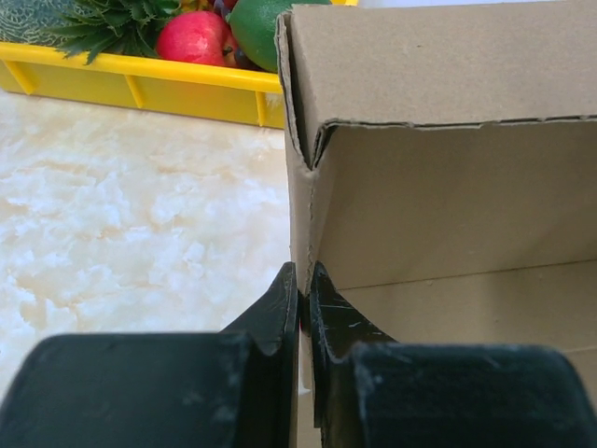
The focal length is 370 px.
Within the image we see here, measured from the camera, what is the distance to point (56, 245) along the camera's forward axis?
10.91 inches

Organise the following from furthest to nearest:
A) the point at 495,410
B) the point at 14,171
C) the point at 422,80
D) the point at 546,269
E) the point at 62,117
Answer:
the point at 62,117 → the point at 14,171 → the point at 546,269 → the point at 422,80 → the point at 495,410

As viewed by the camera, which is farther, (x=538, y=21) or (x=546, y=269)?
(x=546, y=269)

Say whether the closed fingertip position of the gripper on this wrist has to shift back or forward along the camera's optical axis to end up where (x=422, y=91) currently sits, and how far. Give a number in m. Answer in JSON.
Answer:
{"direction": "back", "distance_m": 0.068}

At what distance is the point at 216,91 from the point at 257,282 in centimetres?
17.4

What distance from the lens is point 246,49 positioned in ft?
0.94

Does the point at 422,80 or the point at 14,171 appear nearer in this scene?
the point at 422,80

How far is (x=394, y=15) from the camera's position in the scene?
101 mm

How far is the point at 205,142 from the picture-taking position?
341mm

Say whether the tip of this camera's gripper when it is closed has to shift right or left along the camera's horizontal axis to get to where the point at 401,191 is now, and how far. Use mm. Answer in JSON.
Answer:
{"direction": "right", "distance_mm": 43}

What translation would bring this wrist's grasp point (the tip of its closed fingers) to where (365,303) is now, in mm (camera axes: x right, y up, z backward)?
(37, -30, -77)

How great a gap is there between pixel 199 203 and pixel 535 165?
235mm

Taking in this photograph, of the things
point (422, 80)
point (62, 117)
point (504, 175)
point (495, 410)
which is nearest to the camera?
point (495, 410)

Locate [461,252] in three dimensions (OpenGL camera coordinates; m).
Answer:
(0.091, -0.016, -0.209)

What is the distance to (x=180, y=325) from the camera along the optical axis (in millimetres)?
240

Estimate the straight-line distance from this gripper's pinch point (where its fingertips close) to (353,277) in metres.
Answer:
0.08

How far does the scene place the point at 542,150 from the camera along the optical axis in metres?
0.15

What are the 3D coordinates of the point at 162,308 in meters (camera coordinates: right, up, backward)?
(-0.096, -0.057, -0.247)

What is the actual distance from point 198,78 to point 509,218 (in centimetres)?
25.6

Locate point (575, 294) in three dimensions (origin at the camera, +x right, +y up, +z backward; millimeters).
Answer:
(173, -45, -230)

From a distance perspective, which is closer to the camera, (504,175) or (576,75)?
(576,75)

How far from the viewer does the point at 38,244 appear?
278 mm

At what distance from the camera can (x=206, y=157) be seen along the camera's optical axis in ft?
1.08

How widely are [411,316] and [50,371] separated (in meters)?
0.21

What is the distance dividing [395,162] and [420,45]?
6.0cm

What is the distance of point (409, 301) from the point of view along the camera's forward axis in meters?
0.23

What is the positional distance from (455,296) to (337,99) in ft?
0.61
